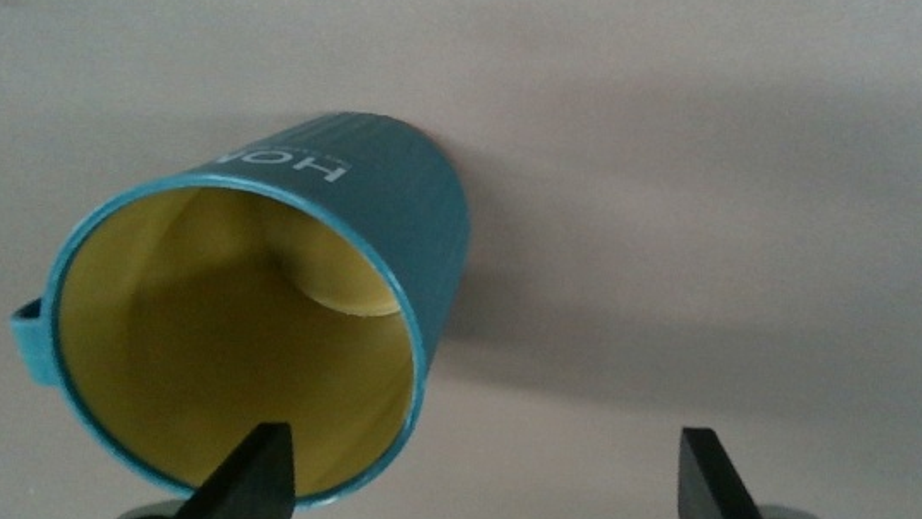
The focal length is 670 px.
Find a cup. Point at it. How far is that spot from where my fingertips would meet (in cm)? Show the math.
Where the fingertips would meet: pixel (492, 442), depth ≈ 16.4 cm
Cup: pixel (275, 282), depth ≈ 23.8 cm
Forward = object depth - fingertip depth = 23.8 - 16.4 = 7.4 cm
Right of the fingertips ≈ -8.3 cm
Down from the fingertips ≈ -3.0 cm
Total distance = √(forward² + right² + down²) = √(7.4² + (-8.3)² + (-3.0)²) = 11.5 cm
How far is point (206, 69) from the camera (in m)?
0.224
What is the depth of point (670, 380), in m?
0.249
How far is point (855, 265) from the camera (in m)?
0.234
